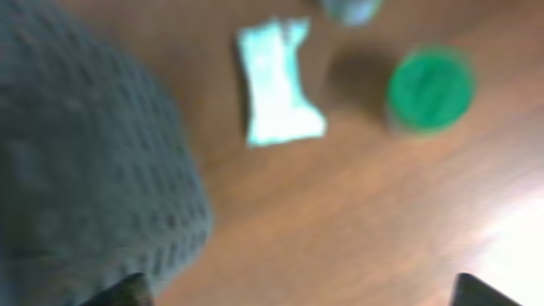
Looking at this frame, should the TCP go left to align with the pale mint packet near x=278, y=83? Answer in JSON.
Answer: {"value": true}
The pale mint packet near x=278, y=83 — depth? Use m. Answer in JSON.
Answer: {"value_m": 0.347}
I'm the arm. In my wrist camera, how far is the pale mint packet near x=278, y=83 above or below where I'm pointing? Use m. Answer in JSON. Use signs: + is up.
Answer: {"up_m": 0.004}
